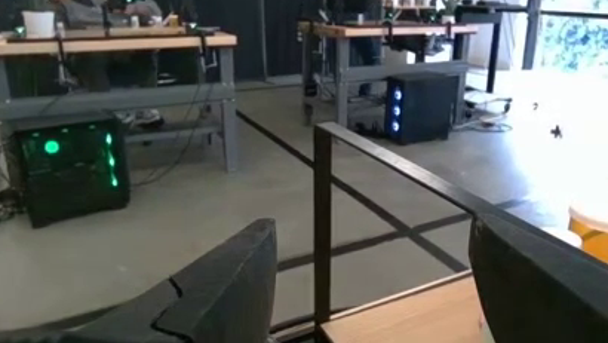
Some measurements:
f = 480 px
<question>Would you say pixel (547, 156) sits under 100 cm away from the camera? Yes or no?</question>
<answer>no</answer>
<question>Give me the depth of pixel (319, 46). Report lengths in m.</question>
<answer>3.194 m</answer>
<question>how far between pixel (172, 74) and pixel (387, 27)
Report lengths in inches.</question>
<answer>52.1 in</answer>
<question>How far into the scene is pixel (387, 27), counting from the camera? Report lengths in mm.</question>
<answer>2936 mm</answer>
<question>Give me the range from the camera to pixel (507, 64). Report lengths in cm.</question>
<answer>463.8 cm</answer>
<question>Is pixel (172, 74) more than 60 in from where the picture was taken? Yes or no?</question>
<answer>yes</answer>
